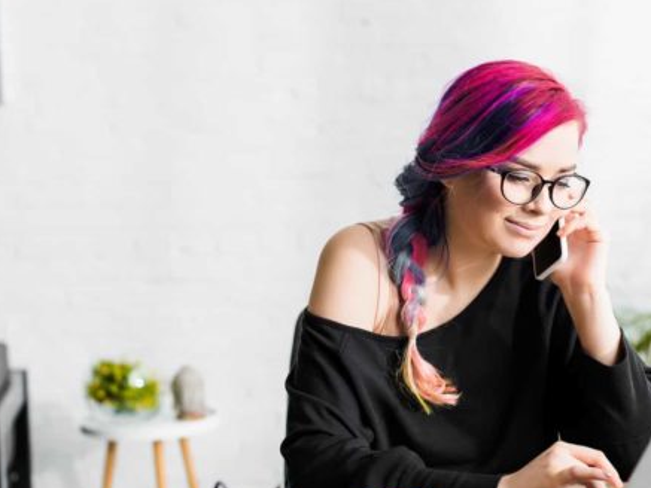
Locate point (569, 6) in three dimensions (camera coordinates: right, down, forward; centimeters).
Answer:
(75, -73, 387)

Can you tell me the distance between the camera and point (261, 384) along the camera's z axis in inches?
153

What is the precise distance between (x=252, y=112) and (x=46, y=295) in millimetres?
823

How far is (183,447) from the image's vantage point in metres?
3.63

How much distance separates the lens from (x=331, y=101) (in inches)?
150

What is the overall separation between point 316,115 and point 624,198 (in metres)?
1.01

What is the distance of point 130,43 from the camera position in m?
3.76

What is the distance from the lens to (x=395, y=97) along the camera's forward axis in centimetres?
382

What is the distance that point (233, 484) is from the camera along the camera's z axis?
3903 millimetres

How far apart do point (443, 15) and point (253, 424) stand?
4.52 feet

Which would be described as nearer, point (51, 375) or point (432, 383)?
point (432, 383)

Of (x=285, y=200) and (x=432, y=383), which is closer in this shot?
(x=432, y=383)

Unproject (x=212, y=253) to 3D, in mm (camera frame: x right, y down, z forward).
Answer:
(-342, 29, 3828)

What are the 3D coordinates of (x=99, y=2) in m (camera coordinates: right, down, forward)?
(-0.67, -0.71, 3.75)

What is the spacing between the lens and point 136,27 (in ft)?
12.3

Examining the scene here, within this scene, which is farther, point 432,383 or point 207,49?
point 207,49

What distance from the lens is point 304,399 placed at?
1.61 meters

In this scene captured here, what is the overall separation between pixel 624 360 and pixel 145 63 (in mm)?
2372

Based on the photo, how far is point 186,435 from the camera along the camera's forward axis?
11.2 feet

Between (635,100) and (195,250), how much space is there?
1445 millimetres

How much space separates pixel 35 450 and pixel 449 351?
7.75ft
